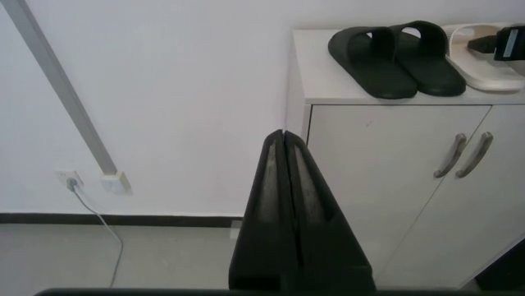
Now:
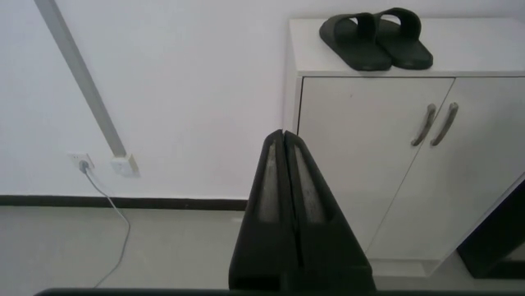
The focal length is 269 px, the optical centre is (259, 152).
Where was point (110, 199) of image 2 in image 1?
[100, 216]
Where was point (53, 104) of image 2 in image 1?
[35, 119]
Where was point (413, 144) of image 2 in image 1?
[436, 175]
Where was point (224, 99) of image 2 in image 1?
[221, 115]
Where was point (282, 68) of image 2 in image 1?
[285, 82]
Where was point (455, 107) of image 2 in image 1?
[489, 137]
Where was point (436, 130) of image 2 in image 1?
[465, 161]
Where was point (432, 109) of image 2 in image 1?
[462, 139]
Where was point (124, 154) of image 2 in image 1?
[114, 172]
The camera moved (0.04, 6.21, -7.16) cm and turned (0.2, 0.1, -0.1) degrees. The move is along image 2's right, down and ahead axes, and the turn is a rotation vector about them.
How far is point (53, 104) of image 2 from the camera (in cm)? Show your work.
Match in image 1: (35, 119)
Lens distortion: small
With the camera's turn undone = (35, 119) rotated by (-0.2, -0.1, 0.1) degrees = (34, 120)
Disparity in x = 34 − 53 = -19 px
Pixels from centre = 34 − 259 = -225 px
Depth = (focal length × move right − pixels from centre × move ahead) ÷ disparity = (269 × 0.04 − (-225) × (-7.16)) ÷ (-19) = (10.76 − 1611) ÷ (-19) = -1600.24 ÷ (-19) = 84.2 cm
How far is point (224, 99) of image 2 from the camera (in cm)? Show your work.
Match in image 1: (221, 115)
Lens distortion: small
With the camera's turn undone = (221, 115) rotated by (-0.2, -0.1, 0.1) degrees = (221, 116)
Disparity in y = 116 − 99 = 17 px
Pixels from centre = 116 − 152 = -36 px
Depth = (focal length × move down − pixels from centre × move ahead) ÷ disparity = (269 × 6.21 − (-36) × (-7.16)) ÷ 17 = (1670.49 − 257.76) ÷ 17 = 1412.73 ÷ 17 = 83.1 cm
